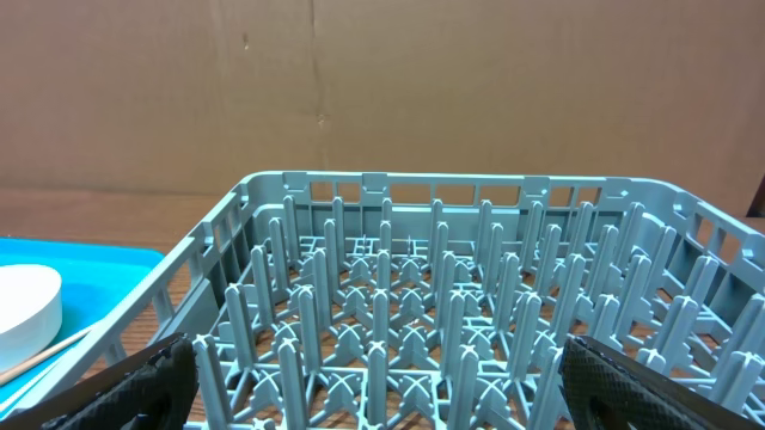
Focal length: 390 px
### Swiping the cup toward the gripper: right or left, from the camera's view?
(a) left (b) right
b

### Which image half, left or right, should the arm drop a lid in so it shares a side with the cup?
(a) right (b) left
b

